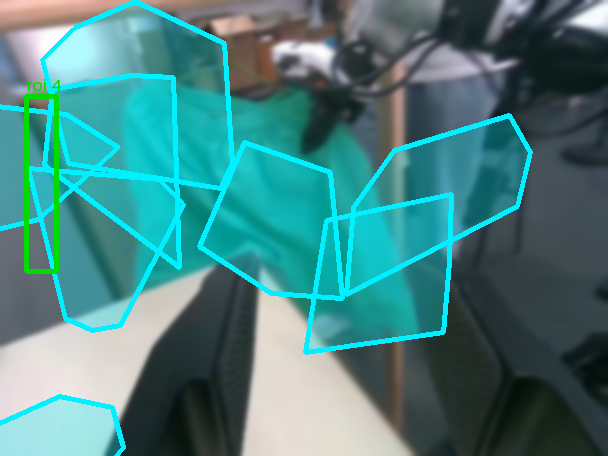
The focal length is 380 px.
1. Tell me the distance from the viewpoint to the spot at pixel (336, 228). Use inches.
~20.3 in.
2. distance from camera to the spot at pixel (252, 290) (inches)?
~3.6 in.
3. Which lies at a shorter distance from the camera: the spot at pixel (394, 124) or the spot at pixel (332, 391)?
The spot at pixel (332, 391).
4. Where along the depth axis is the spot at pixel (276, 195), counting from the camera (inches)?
~20.7 in.
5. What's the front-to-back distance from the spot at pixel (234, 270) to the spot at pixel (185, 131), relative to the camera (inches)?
~16.7 in.
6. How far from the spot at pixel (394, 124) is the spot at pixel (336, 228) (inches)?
~7.9 in.
